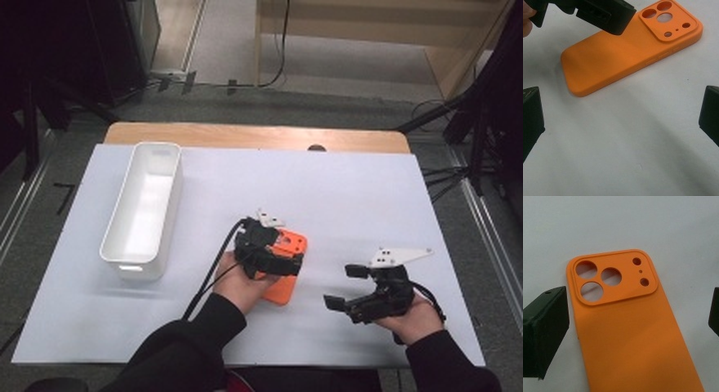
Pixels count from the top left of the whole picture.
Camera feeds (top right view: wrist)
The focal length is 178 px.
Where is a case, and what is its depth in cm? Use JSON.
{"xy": [627, 50], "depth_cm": 18.7}
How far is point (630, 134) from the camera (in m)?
0.15
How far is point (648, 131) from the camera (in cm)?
15.0
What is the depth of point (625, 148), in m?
0.15
